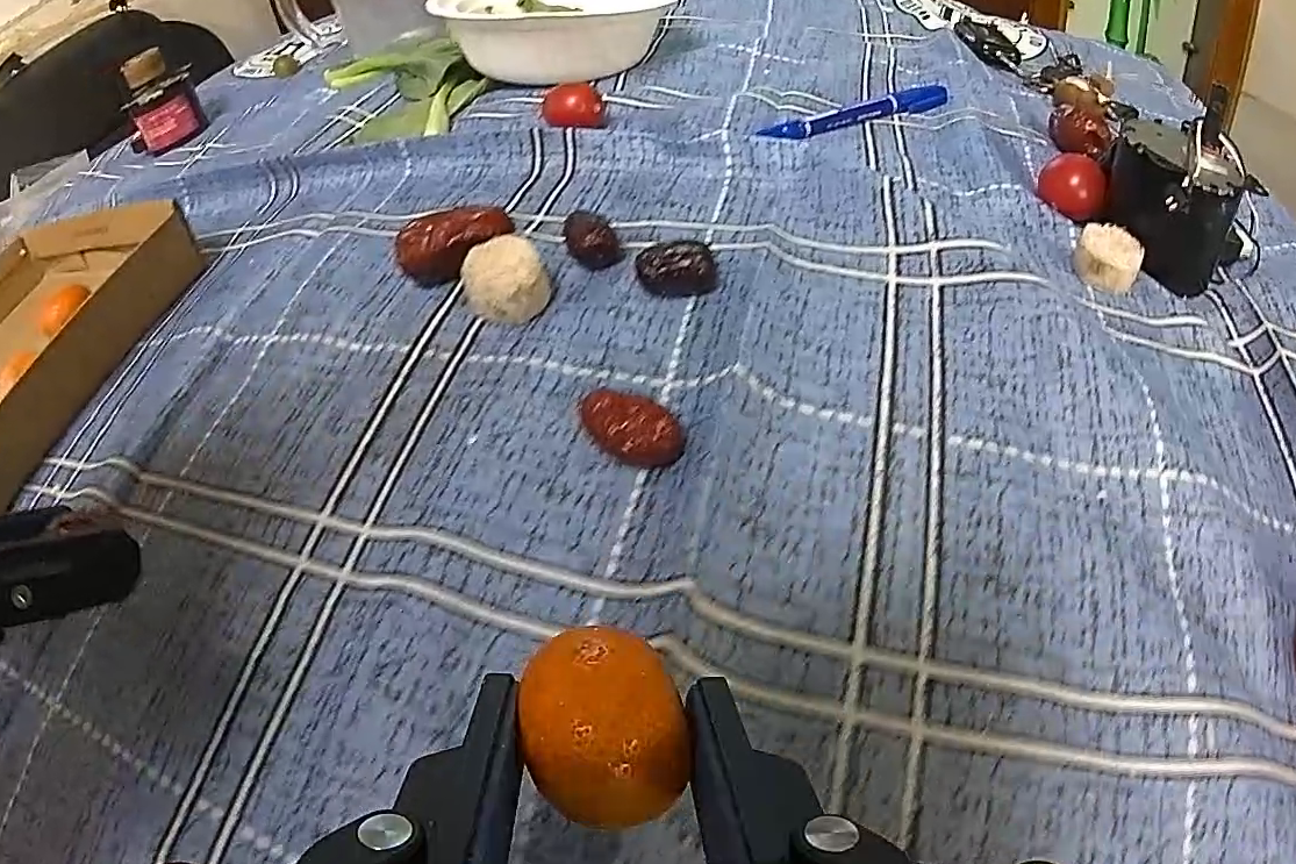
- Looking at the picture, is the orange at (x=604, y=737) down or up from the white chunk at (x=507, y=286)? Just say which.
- Down
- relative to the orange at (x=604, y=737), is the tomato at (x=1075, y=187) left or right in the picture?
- Right
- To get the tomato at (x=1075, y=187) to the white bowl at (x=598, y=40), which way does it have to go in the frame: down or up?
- Up
